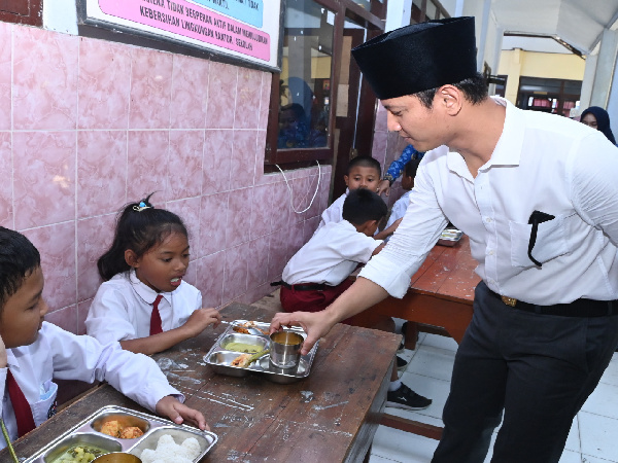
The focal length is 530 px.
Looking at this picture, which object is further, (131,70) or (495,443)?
(131,70)

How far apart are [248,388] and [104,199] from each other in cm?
113

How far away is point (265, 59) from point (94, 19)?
1.35m

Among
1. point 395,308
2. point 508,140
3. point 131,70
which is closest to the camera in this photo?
point 508,140

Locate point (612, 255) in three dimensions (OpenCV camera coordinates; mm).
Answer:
(869, 70, 1563)

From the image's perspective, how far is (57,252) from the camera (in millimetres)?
1956

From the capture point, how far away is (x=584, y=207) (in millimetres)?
1457

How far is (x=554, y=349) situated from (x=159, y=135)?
178 cm

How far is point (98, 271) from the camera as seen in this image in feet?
7.12

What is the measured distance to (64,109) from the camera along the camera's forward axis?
1.88m

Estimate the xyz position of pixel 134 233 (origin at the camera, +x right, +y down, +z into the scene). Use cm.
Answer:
(-67, 1, 200)

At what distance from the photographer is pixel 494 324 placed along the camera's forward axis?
5.58 feet

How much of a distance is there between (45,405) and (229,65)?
1966mm

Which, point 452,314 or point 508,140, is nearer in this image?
point 508,140

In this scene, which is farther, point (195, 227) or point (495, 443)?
point (195, 227)

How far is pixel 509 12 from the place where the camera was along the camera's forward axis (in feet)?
39.2

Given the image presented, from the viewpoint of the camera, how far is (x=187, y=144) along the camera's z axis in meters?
2.58

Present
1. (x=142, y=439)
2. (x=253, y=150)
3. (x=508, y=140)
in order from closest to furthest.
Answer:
(x=142, y=439), (x=508, y=140), (x=253, y=150)

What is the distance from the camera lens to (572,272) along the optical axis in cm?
155

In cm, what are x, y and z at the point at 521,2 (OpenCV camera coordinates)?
(420, -453, 1070)

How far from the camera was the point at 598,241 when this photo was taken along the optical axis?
1.55 metres

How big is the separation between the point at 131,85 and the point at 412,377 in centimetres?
251

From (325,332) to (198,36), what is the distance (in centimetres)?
155
